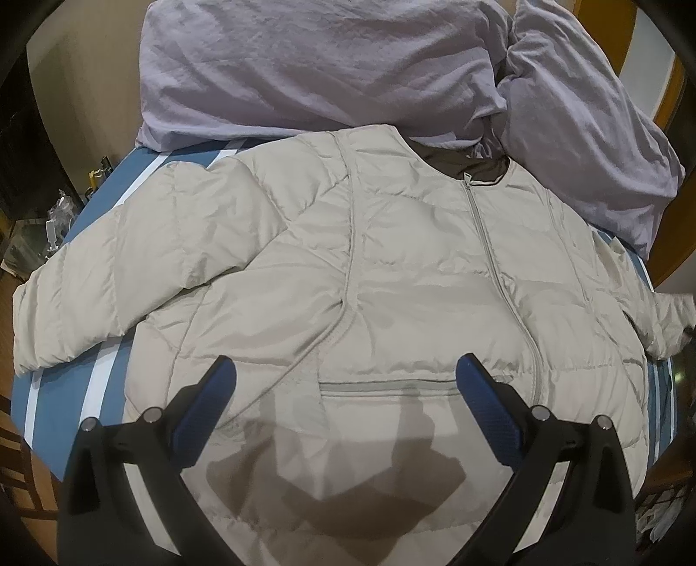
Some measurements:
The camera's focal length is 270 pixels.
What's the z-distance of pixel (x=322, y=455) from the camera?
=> 12.0 cm
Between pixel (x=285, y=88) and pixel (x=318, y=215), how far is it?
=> 21.3 cm
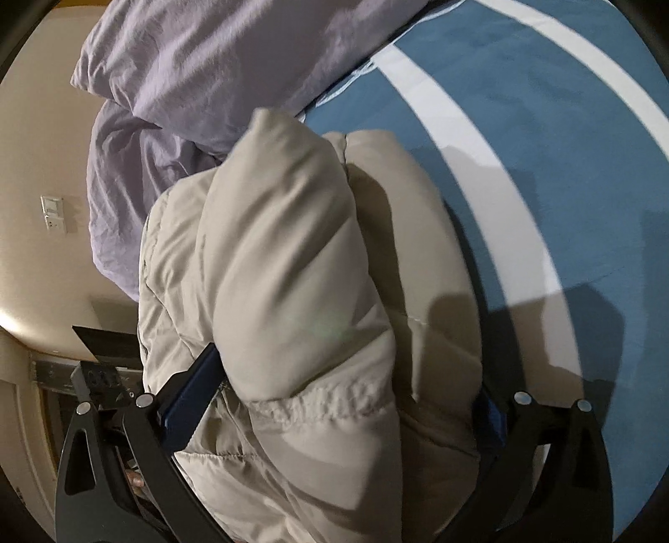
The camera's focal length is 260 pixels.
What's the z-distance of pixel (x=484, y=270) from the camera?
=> 11.3 cm
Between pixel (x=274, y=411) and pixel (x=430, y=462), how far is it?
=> 6.0 cm
